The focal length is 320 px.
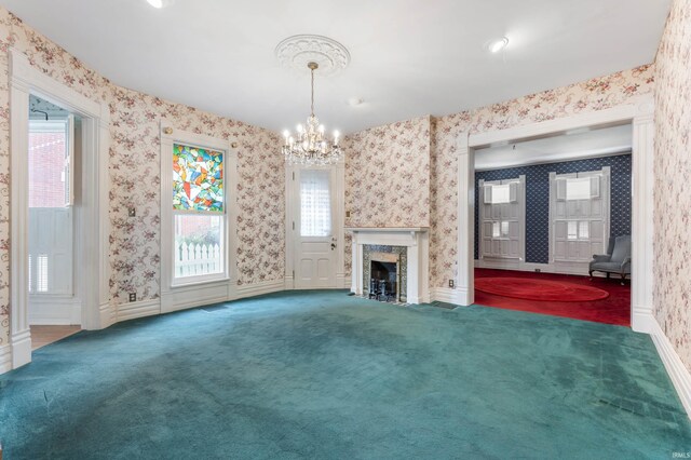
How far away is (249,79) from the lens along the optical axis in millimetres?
3594

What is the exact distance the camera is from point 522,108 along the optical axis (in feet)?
13.5

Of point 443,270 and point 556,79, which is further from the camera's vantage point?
point 443,270

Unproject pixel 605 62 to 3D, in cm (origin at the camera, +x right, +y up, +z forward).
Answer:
(258, 167, 322)

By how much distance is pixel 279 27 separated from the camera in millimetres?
2691

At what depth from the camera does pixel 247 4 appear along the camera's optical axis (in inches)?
95.2

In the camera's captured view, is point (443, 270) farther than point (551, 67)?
Yes

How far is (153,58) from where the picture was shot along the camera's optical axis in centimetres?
316

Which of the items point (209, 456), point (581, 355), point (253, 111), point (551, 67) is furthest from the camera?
point (253, 111)

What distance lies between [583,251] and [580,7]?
22.2ft

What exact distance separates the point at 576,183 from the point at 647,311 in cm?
538

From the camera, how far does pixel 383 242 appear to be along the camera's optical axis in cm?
507

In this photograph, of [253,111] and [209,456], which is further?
[253,111]

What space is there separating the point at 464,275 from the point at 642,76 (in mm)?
2899

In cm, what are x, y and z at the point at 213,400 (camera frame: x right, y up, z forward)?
(-83, -107, 204)

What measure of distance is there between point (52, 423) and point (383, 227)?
4055mm

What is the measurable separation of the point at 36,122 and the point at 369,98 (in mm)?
3976

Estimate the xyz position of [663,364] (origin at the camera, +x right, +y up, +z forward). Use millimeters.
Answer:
(2465, -1042, 2508)

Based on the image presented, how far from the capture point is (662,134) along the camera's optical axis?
2783 millimetres

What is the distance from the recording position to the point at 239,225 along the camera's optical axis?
499 cm

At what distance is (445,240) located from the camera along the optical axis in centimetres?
477

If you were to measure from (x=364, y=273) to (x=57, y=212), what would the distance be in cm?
410

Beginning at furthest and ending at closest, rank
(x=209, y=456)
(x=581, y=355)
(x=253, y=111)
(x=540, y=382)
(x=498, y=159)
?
(x=498, y=159), (x=253, y=111), (x=581, y=355), (x=540, y=382), (x=209, y=456)
